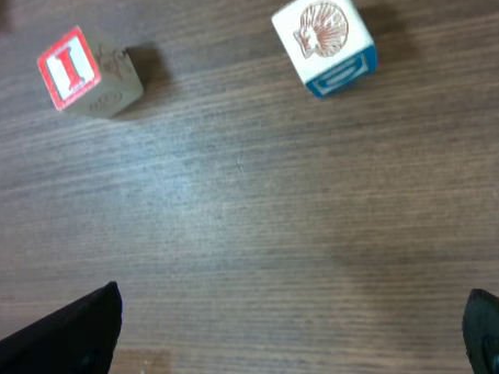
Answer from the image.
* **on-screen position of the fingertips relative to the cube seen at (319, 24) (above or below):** below
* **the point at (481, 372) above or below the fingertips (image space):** below
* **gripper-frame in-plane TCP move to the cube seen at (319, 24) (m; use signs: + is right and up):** (0.010, 0.067)
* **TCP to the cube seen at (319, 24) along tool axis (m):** 0.073
